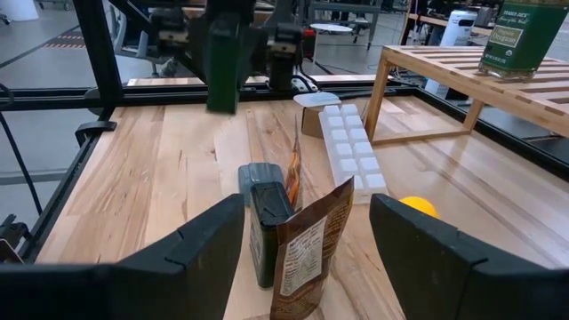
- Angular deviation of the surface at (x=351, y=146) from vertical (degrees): 74°
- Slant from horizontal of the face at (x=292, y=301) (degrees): 88°
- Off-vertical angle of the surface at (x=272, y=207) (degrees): 88°
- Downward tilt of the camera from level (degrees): 33°
